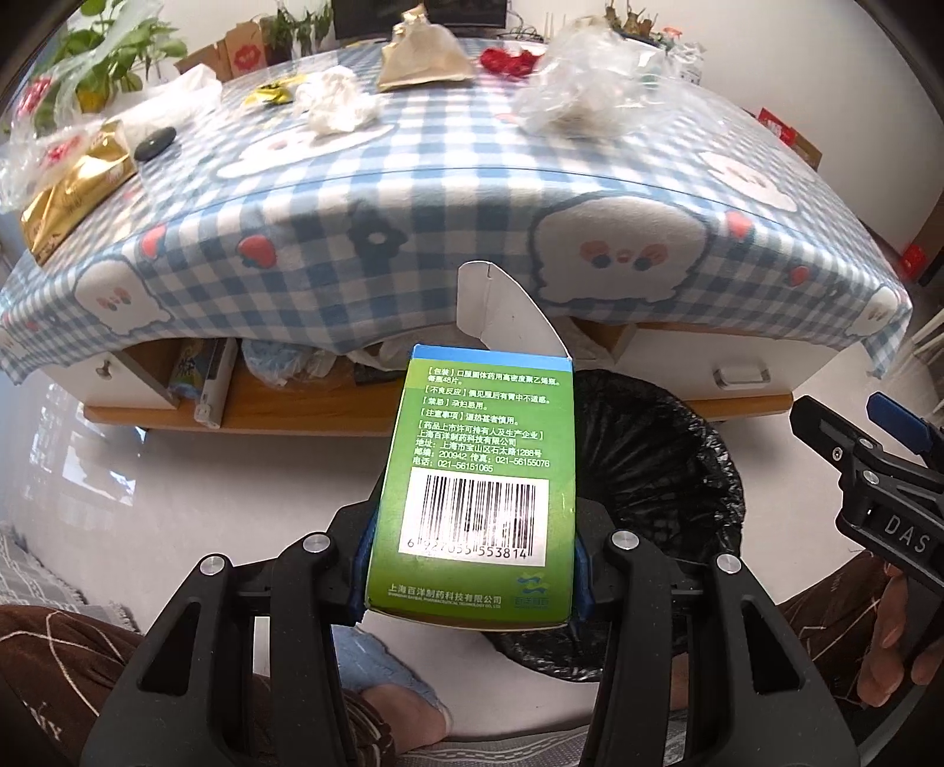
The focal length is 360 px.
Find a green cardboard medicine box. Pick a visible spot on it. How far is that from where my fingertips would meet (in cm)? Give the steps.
Where the fingertips would meet: at (468, 482), depth ≈ 13.1 cm
Green cardboard medicine box: at (473, 541), depth ≈ 7.6 cm
Ahead = object depth − fingertip depth = 7.6 − 13.1 = -5.5 cm
Right of the fingertips ≈ 0.1 cm
Down from the fingertips ≈ 0.0 cm
Total distance = √(ahead² + right² + down²) = √((-5.5)² + 0.1² + 0.0²) = 5.5 cm
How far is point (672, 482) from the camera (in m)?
0.35
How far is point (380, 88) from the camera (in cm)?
21.8
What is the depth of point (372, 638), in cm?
40.3
